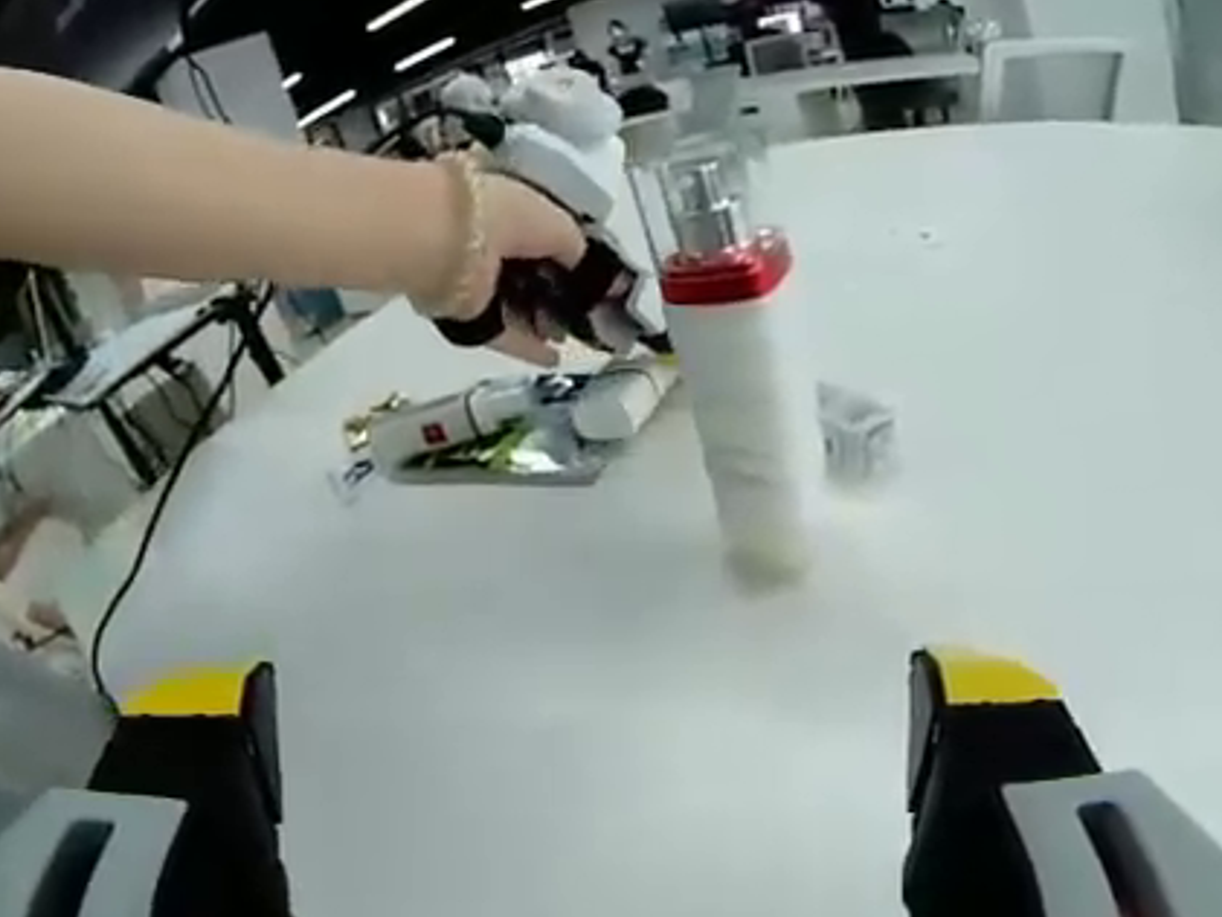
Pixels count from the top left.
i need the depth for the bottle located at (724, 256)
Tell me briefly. 7.1 inches, roughly.
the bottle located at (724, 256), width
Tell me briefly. I'd estimate 1.7 inches.
